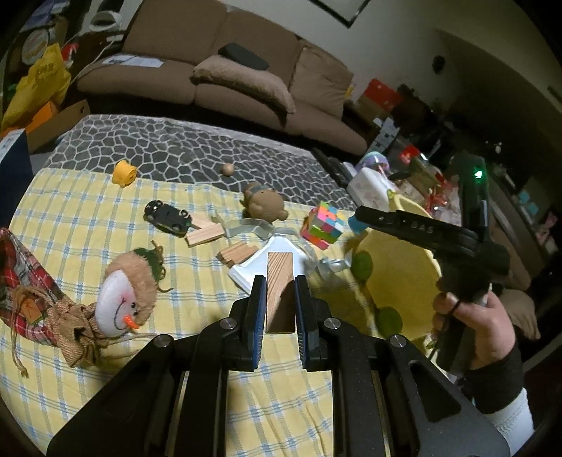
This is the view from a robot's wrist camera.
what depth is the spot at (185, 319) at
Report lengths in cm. 20.0cm
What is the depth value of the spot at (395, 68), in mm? 1742mm
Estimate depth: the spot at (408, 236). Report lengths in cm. 16.7cm
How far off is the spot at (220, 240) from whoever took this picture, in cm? 29.0cm
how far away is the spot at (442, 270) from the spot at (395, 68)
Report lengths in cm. 271.9cm
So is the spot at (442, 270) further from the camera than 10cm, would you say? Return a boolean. True
